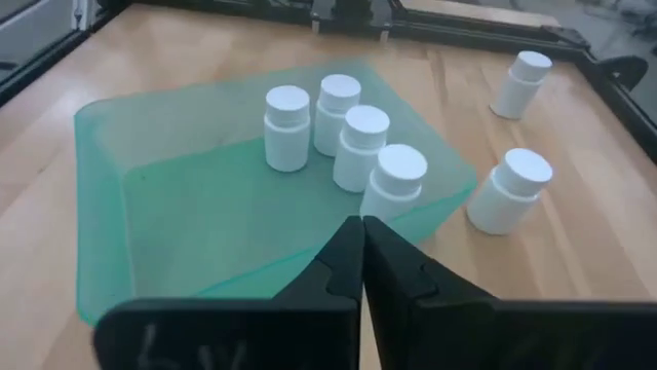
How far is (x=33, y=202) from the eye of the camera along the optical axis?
0.883 ft

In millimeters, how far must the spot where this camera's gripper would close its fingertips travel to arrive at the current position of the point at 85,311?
138

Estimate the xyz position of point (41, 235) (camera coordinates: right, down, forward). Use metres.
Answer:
(-0.216, 0.038, 0.251)

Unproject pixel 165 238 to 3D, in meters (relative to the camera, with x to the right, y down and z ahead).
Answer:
(-0.125, 0.041, 0.258)

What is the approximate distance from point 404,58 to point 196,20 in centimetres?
32.3

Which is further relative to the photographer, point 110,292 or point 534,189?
point 534,189

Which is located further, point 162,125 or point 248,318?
point 162,125

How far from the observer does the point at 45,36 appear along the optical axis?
438 mm

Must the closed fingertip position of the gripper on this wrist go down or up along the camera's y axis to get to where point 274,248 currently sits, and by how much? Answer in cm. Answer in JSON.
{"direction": "down", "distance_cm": 3.0}

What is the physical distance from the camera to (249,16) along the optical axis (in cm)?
53.1

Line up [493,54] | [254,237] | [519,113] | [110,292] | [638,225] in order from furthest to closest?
[493,54], [519,113], [638,225], [254,237], [110,292]

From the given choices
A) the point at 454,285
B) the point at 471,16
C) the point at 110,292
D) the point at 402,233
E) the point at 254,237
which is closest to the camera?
the point at 454,285

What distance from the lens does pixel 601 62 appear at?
48.9 cm

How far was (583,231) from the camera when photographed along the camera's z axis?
12.08 inches

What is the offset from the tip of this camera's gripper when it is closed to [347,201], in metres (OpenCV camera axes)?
(0.007, -0.004, 0.192)

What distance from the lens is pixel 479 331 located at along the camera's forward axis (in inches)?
1.58

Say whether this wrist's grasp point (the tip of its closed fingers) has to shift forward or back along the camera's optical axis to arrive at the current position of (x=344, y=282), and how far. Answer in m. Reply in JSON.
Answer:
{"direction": "back", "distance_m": 0.042}

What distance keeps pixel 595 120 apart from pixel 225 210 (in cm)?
47.2

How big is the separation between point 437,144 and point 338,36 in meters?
0.330

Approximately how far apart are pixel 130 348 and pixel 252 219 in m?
0.246

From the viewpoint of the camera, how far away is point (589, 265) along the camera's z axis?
282mm

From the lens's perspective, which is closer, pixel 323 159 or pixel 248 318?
pixel 248 318

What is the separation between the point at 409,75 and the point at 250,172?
274 millimetres

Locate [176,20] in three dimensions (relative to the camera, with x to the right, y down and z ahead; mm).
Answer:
(-229, -251, 505)

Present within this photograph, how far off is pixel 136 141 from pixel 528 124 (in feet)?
1.420

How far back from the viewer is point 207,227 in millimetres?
269

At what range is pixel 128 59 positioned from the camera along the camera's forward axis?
1.386 feet
